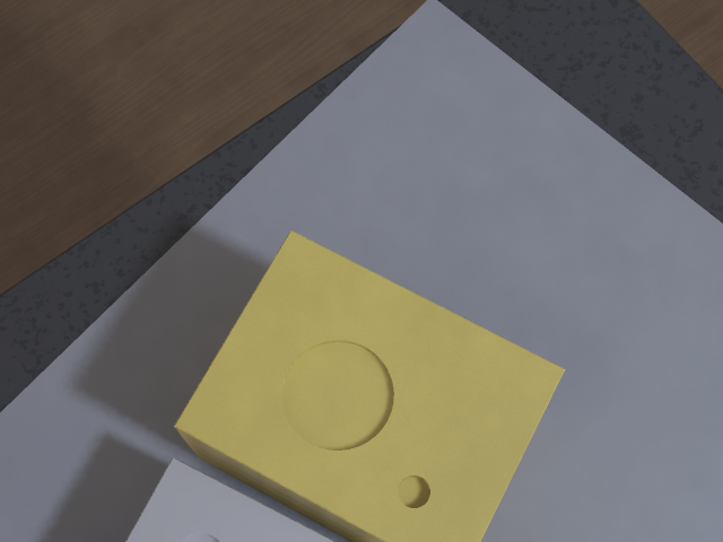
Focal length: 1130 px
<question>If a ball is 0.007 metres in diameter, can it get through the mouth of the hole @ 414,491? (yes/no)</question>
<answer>yes</answer>
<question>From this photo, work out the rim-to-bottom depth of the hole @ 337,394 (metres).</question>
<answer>0.003</answer>
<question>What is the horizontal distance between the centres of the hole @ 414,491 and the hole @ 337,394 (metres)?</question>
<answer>0.047</answer>
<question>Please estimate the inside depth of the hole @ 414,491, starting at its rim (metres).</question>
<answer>0.005</answer>
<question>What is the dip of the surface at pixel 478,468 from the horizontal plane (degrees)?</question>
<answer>0</answer>
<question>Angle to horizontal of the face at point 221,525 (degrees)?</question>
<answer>0</answer>
